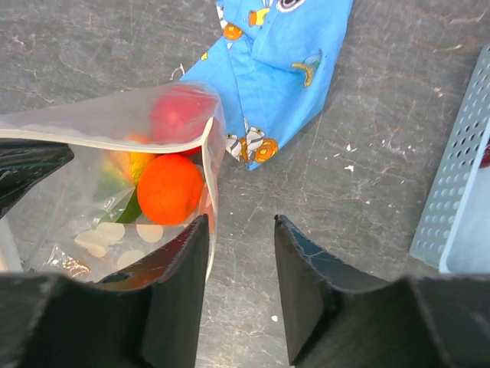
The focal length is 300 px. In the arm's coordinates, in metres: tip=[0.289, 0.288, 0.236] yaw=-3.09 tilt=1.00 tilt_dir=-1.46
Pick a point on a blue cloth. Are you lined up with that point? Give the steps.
Blue cloth: pixel (271, 63)
Spot straight below the gripper: (258, 217)
Error right in the picture ≈ 0.018 m
Error up in the picture ≈ 0.184 m
Picture right, in the arm's axes = (cos(yaw), sin(yaw)) = (cos(-3.09), sin(-3.09)) = (-0.999, -0.052)
Picture up, in the arm's axes = (-sin(yaw), cos(yaw)) = (0.052, -0.999)
Move = error right * picture right + error up * picture up = 0.018 * (-0.999, -0.052) + 0.184 * (0.052, -0.999) = (-0.008, -0.185) m
Target = tip + move = (0.289, 0.288) + (-0.008, -0.185) = (0.281, 0.103) m
Distance to move = sqrt((-0.008)^2 + (-0.185)^2) = 0.185 m
Lined up (within 0.02 m)? 0.185 >= 0.02, so no
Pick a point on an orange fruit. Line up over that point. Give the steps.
Orange fruit: pixel (171, 184)
Spot straight below the gripper: (258, 217)
Error right in the picture ≈ -0.086 m
Error up in the picture ≈ 0.033 m
Picture right, in the arm's axes = (cos(yaw), sin(yaw)) = (cos(-3.09), sin(-3.09)) = (-0.999, -0.052)
Picture up, in the arm's axes = (-sin(yaw), cos(yaw)) = (0.052, -0.999)
Move = error right * picture right + error up * picture up = -0.086 * (-0.999, -0.052) + 0.033 * (0.052, -0.999) = (0.088, -0.028) m
Target = tip + move = (0.289, 0.288) + (0.088, -0.028) = (0.377, 0.260) m
Distance to move = sqrt(0.088^2 + (-0.028)^2) = 0.092 m
Lined up before the move (within 0.02 m)? 0.092 >= 0.02, so no
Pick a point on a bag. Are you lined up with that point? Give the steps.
Bag: pixel (55, 222)
Spot straight below the gripper: (258, 217)
Error right in the picture ≈ -0.267 m
Error up in the picture ≈ -0.007 m
Picture right, in the arm's axes = (cos(yaw), sin(yaw)) = (cos(-3.09), sin(-3.09)) = (-0.999, -0.052)
Picture up, in the arm's axes = (-sin(yaw), cos(yaw)) = (0.052, -0.999)
Move = error right * picture right + error up * picture up = -0.267 * (-0.999, -0.052) + (-0.007) * (0.052, -0.999) = (0.266, 0.021) m
Target = tip + move = (0.289, 0.288) + (0.266, 0.021) = (0.555, 0.309) m
Distance to move = sqrt(0.266^2 + 0.021^2) = 0.267 m
Lined up (within 0.02 m)? 0.267 >= 0.02, so no
